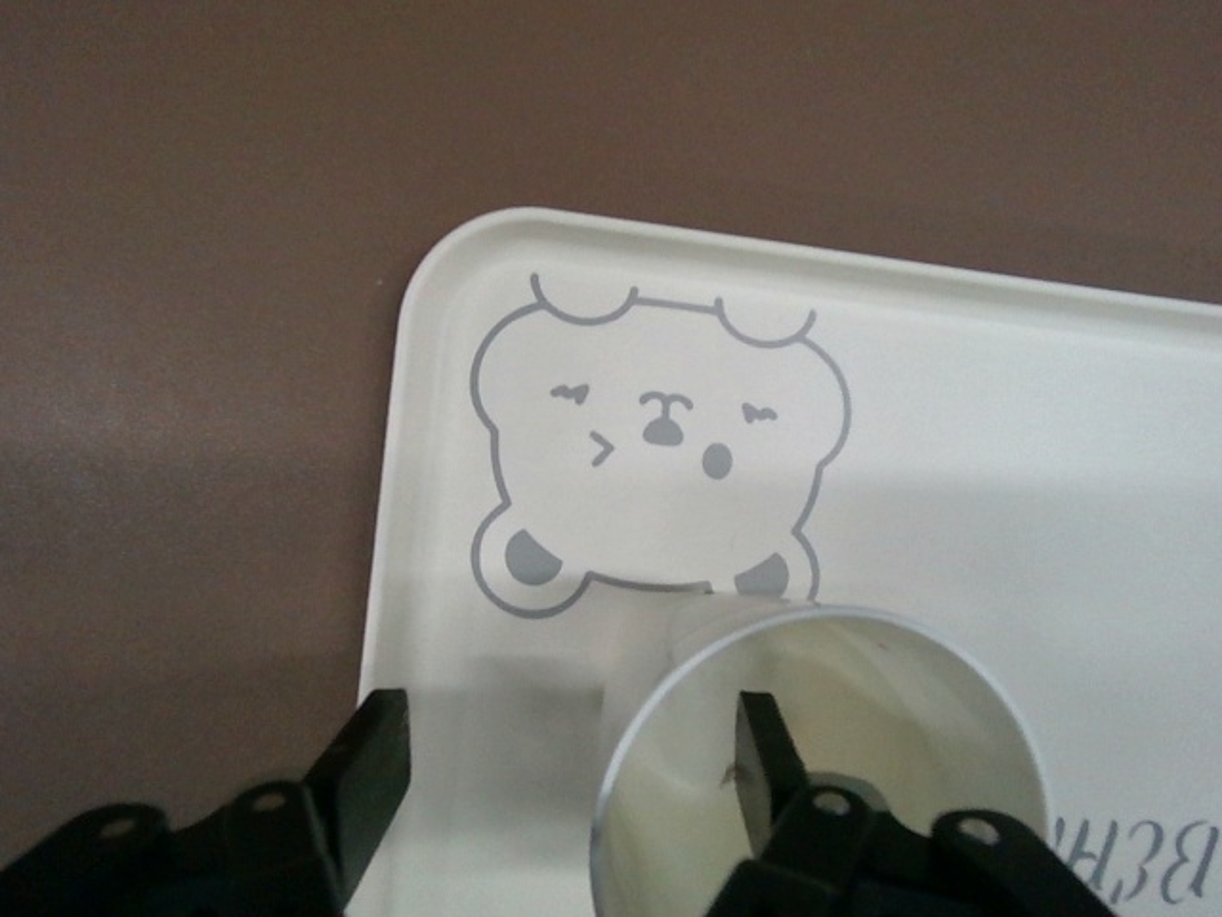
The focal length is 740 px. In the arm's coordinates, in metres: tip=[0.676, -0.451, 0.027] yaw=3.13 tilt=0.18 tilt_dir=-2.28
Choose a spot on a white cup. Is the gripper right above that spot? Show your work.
White cup: at (888, 707)
Where the gripper would land: (570, 746)
Error right in the image ≈ 0.078 m
Error up in the image ≈ 0.002 m
Image right, in the arm's axes = (cos(yaw), sin(yaw)) = (cos(3.13), sin(3.13)) = (-1.000, 0.012)
Image up, in the arm's axes = (-sin(yaw), cos(yaw)) = (-0.012, -1.000)
Move = error right · image right + error up · image up = 0.078 · (-1.000, 0.012) + 0.002 · (-0.012, -1.000) = (-0.078, -0.001) m
New position = tip + move = (0.676, -0.451) + (-0.078, -0.001) = (0.598, -0.452) m
Distance to move = √((-0.078)² + (-0.001)²) = 0.078 m
Lined up (within 0.02 m)? 0.078 ≥ 0.02, so no
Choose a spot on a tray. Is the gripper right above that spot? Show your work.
Tray: at (642, 411)
Where the gripper would land: (570, 746)
Error right in the image ≈ 0.022 m
Error up in the image ≈ 0.078 m
Image right, in the arm's axes = (cos(yaw), sin(yaw)) = (cos(3.13), sin(3.13)) = (-1.000, 0.012)
Image up, in the arm's axes = (-sin(yaw), cos(yaw)) = (-0.012, -1.000)
Move = error right · image right + error up · image up = 0.022 · (-1.000, 0.012) + 0.078 · (-0.012, -1.000) = (-0.023, -0.078) m
New position = tip + move = (0.676, -0.451) + (-0.023, -0.078) = (0.653, -0.529) m
Distance to move = √((-0.023)² + (-0.078)²) = 0.081 m
Lined up (within 0.02 m)? 0.081 ≥ 0.02, so no
